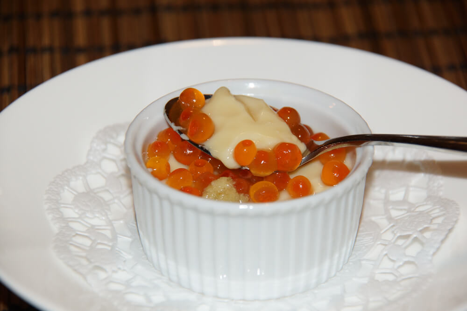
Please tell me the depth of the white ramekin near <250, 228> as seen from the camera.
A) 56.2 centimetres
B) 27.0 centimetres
B)
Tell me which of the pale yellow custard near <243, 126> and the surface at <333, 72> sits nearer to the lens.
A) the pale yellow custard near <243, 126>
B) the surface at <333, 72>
A)
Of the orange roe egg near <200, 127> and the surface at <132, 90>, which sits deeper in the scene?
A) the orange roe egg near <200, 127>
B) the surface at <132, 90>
B)
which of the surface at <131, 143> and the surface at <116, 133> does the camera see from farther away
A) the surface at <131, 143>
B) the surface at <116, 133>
B)
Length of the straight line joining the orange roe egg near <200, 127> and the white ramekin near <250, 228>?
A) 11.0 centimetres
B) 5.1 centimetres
B)
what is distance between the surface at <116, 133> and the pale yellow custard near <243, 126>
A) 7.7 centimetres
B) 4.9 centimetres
A)
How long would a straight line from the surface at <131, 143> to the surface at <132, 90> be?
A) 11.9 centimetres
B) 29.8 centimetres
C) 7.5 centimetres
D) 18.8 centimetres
C)
